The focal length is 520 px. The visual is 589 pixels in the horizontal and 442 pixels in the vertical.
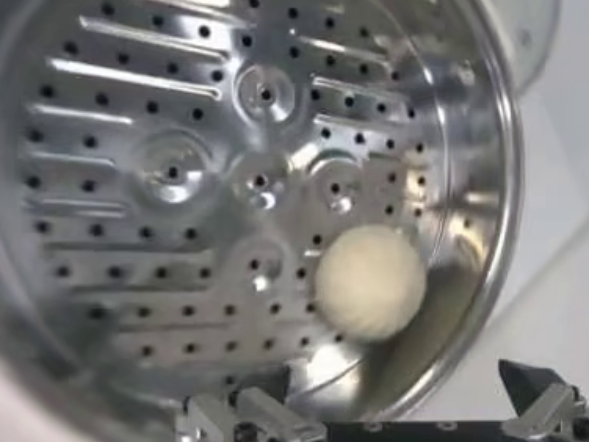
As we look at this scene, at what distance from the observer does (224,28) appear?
0.313 meters

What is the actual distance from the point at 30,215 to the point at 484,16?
266 millimetres

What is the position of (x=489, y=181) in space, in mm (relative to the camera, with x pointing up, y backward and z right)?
(27, -331, 130)

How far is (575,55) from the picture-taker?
0.610 meters

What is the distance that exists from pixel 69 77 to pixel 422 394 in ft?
0.850

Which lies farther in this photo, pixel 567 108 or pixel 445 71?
pixel 567 108

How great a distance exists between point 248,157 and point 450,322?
165 mm

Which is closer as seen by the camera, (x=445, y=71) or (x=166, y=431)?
(x=166, y=431)

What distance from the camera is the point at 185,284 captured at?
0.319 meters

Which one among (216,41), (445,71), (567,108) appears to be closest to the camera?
(216,41)

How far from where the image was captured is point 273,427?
15.5 centimetres

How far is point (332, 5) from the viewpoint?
33.6cm

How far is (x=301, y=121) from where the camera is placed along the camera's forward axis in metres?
0.334

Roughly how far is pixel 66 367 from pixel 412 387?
0.191 meters

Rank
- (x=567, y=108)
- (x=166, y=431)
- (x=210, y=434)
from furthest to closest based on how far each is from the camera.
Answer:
(x=567, y=108), (x=166, y=431), (x=210, y=434)

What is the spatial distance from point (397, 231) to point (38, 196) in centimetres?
21.3

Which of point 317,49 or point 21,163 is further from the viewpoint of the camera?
point 317,49

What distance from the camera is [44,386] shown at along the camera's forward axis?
0.797 feet

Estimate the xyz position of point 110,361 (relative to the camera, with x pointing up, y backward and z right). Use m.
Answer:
(-0.081, -0.309, -0.104)

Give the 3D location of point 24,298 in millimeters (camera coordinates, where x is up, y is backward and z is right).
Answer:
(-41, -288, -138)

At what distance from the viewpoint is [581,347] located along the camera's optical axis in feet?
1.648

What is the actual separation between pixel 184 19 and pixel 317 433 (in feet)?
0.792

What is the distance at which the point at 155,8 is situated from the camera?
29.9 centimetres
